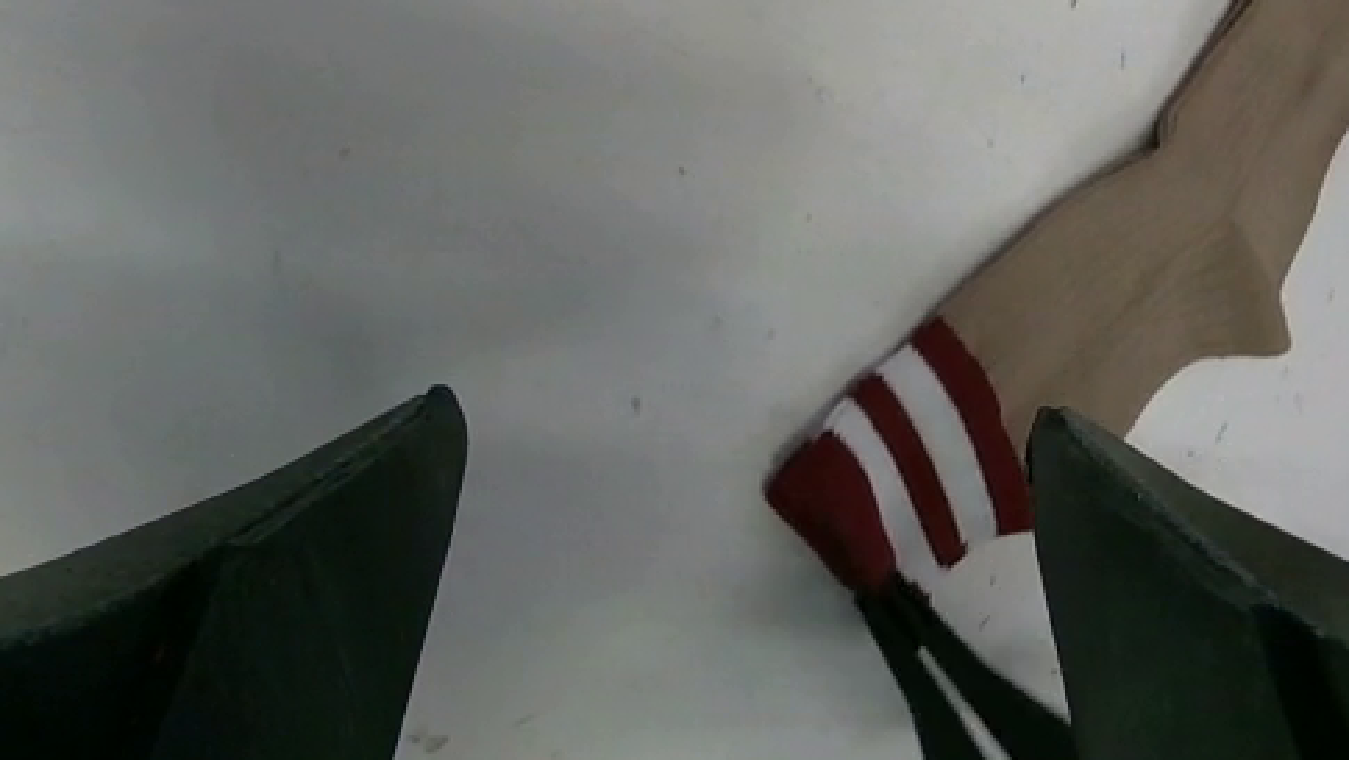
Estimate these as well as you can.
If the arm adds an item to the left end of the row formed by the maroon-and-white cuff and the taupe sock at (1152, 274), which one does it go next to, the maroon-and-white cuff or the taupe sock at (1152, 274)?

the maroon-and-white cuff

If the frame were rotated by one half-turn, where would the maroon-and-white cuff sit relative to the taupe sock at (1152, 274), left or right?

right

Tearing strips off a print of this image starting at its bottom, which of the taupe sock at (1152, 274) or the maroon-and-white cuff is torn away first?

the maroon-and-white cuff

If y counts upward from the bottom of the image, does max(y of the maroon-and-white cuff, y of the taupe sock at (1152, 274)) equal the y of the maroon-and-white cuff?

no

